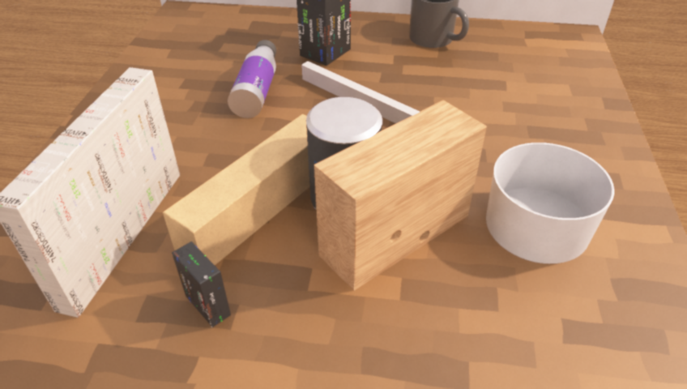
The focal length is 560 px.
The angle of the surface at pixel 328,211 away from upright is 0 degrees.
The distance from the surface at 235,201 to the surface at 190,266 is 3 inches.
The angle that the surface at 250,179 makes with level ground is 0 degrees.
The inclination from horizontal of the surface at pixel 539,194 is 0 degrees.
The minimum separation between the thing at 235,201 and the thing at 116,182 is 2 inches.
